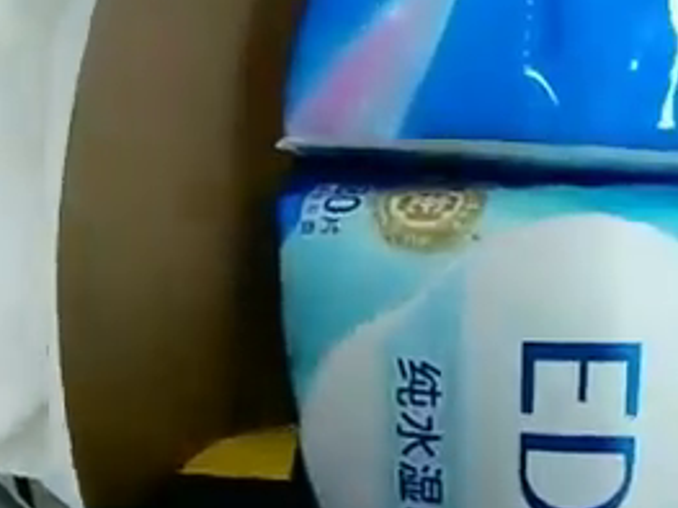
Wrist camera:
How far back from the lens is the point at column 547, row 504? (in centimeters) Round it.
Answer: 7 cm.
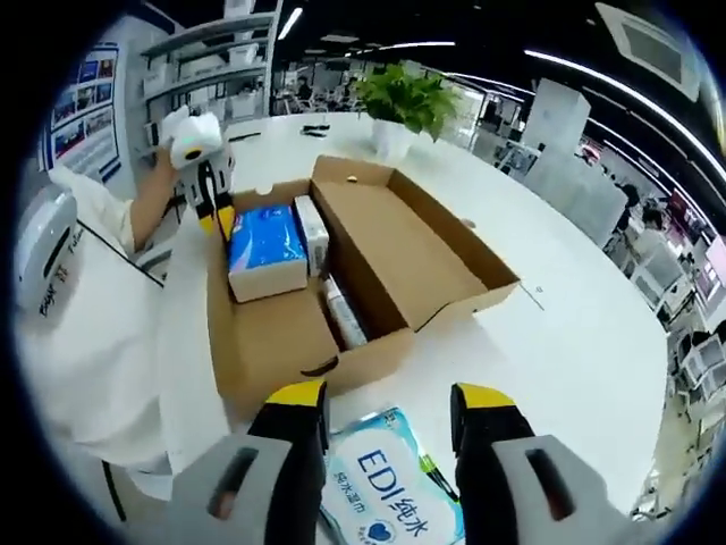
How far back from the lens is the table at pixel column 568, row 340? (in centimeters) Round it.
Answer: 31 cm.
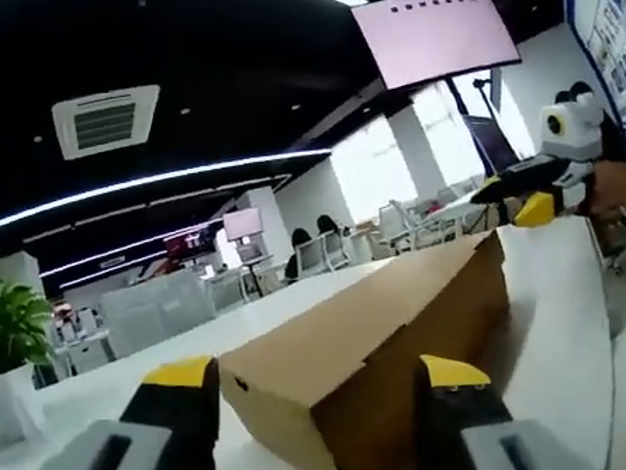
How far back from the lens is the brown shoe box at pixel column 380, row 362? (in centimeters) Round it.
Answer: 15 cm.
